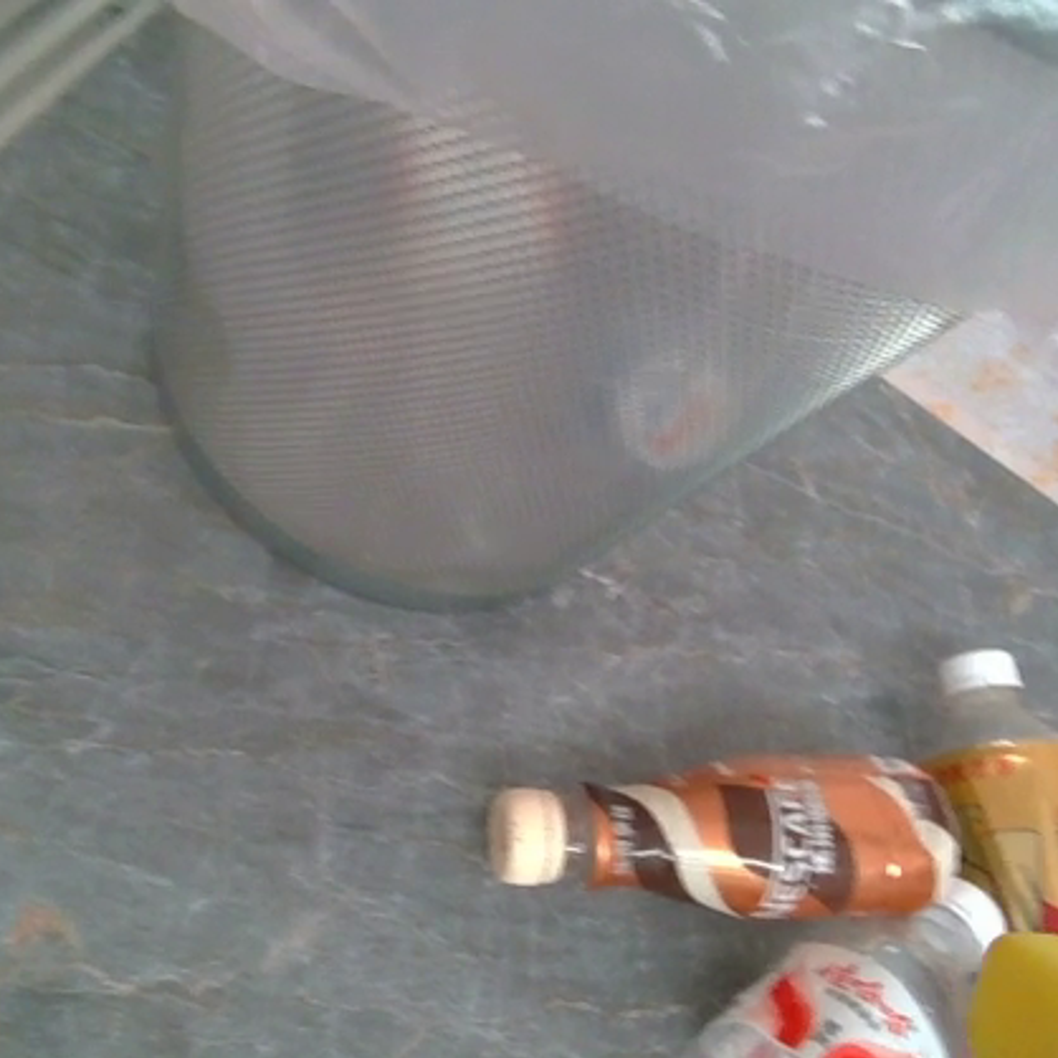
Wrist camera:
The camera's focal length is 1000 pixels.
In reality, the small bottle near (765, 836) is 5.1 centimetres wide.
The distance from the camera to the small bottle near (765, 836) is 33.5 centimetres.
At full length, the small bottle near (765, 836) measures close to 16.6 centimetres.
